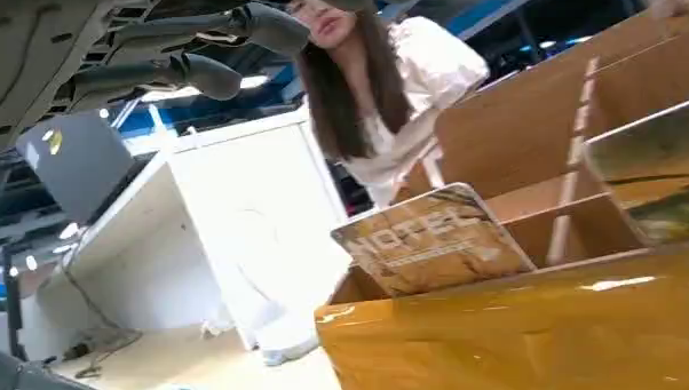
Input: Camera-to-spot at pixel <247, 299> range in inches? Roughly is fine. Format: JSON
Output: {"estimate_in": 20}
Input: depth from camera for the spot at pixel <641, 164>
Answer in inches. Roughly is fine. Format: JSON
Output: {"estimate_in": 5}
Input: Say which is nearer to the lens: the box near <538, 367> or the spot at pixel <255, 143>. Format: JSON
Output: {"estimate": "box near <538, 367>"}
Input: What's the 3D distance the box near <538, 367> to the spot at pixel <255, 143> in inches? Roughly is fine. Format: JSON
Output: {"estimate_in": 19}
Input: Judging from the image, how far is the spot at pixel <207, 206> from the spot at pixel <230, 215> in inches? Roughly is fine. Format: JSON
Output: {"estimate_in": 1}
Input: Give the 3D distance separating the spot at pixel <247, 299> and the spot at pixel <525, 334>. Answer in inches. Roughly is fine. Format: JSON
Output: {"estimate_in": 16}
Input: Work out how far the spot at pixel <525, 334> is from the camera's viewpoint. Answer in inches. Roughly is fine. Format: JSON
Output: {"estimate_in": 6}
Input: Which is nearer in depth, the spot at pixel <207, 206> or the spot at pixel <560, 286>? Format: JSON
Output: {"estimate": "spot at pixel <560, 286>"}
